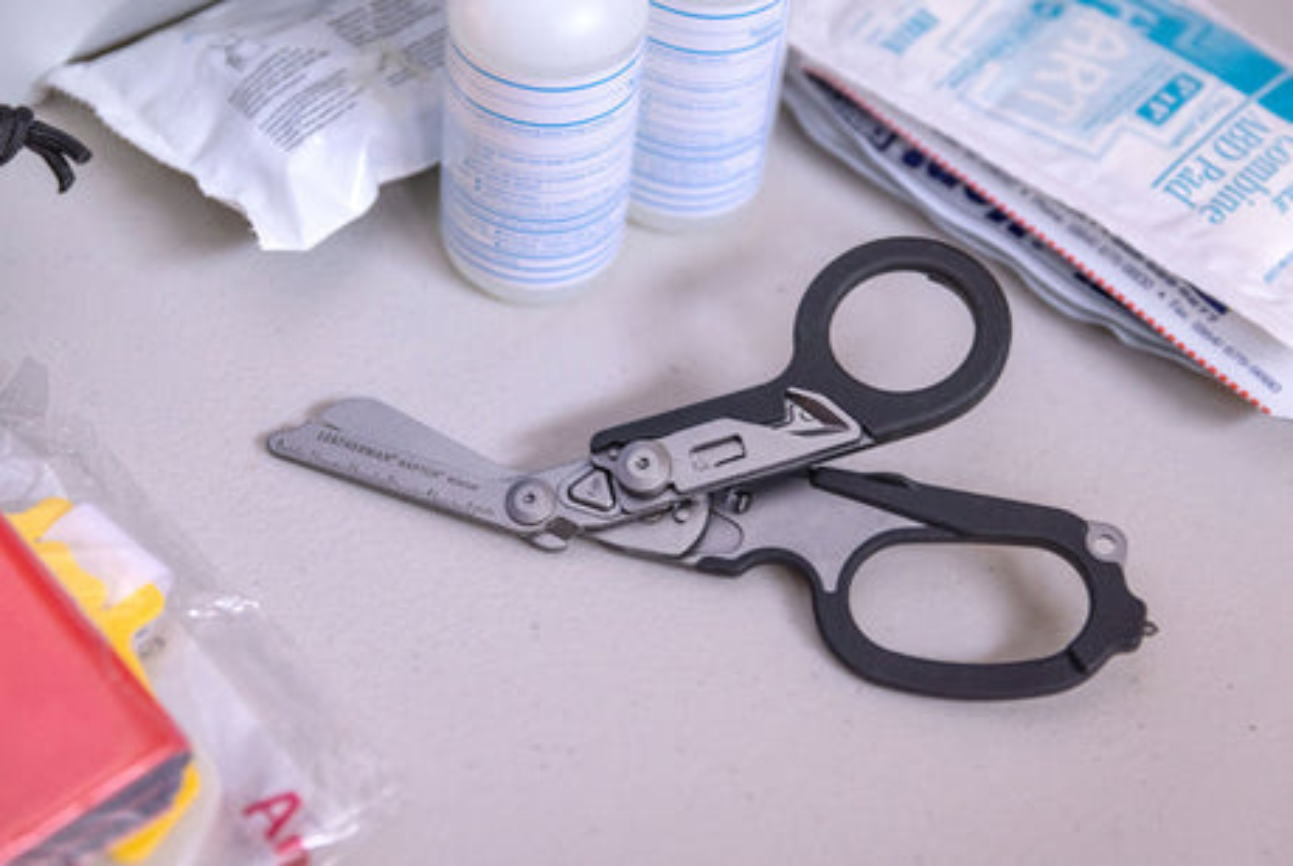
Taking depth into account, what's the distance between the stainless steel blade at (x=406, y=468) and the folding shears at (x=774, y=485)? Roughly is fine. Tell me briefly.
roughly 3 inches
how wide would u say the folding shears is
Roughly is fine. Tell me briefly.
Approximately 3 inches.
Which would need a longer box to fit in, the stainless steel blade at (x=406, y=468) or the folding shears? Answer in a sentence.
The folding shears are bigger.
Quick one: is the stainless steel blade at (x=406, y=468) under 1.2 inches wide?
Yes
